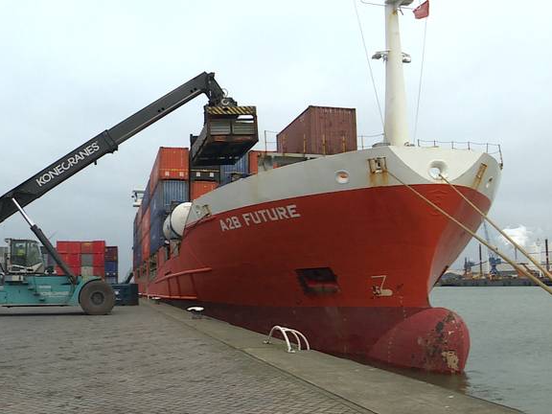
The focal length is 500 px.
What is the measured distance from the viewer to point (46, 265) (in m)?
17.2

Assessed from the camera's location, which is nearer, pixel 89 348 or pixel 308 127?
pixel 89 348

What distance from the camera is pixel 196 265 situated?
53.5 ft

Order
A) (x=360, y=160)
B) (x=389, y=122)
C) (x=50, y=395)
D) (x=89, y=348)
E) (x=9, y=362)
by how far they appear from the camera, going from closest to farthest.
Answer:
1. (x=50, y=395)
2. (x=9, y=362)
3. (x=89, y=348)
4. (x=360, y=160)
5. (x=389, y=122)

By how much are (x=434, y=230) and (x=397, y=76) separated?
4.94 m

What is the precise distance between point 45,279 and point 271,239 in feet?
29.0

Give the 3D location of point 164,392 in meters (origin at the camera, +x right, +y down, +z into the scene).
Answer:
(-1.34, 2.22, 5.87)

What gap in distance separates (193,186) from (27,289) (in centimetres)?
813

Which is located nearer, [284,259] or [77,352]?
[77,352]

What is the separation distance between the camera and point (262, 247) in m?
12.6

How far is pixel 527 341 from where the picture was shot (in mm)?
18631

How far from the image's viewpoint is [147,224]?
97.4ft

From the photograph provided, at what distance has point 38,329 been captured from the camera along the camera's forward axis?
41.0ft

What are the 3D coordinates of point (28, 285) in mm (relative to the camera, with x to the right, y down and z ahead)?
(-8329, 2629, 16158)

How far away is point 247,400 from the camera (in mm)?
5526

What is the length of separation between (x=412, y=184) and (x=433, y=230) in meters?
1.13

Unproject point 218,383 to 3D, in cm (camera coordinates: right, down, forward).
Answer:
(-73, 227, 632)

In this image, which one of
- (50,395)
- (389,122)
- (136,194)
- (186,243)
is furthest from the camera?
(136,194)

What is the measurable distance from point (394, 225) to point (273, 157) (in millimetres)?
5527

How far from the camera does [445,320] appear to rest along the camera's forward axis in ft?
33.3

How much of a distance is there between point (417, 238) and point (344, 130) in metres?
5.82

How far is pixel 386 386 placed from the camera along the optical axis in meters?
6.32

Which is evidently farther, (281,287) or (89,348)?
(281,287)
